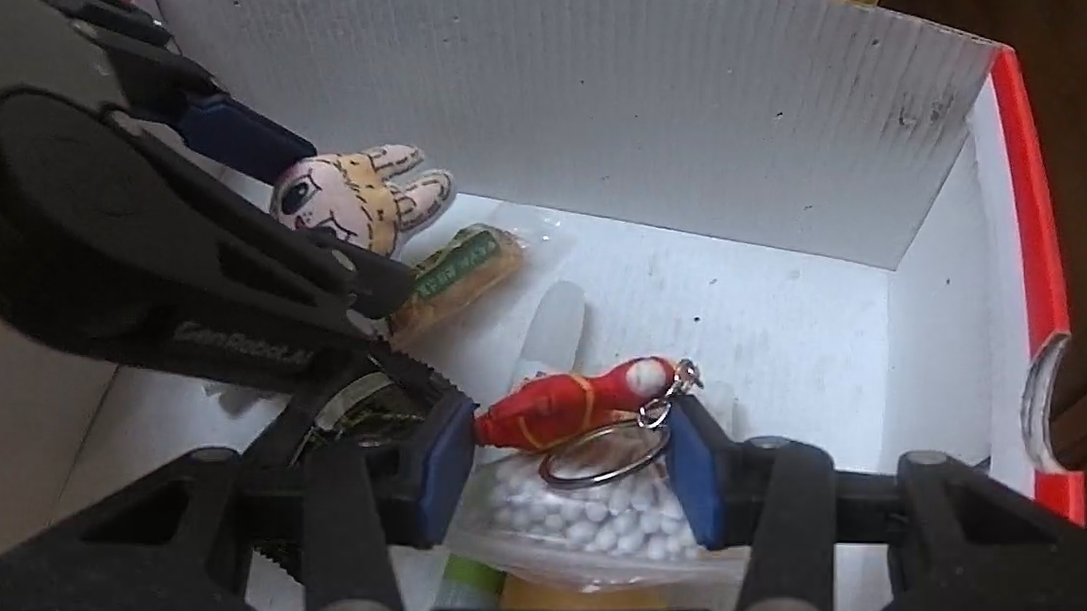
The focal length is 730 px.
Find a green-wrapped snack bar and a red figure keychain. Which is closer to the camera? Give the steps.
Green-wrapped snack bar: pixel (467, 283), depth ≈ 22.7 cm
Red figure keychain: pixel (579, 405), depth ≈ 13.6 cm
Comparison: 13.6 < 22.7
Closer to the camera: red figure keychain
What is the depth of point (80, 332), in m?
0.08
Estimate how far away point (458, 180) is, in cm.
26.2
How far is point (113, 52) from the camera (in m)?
0.14
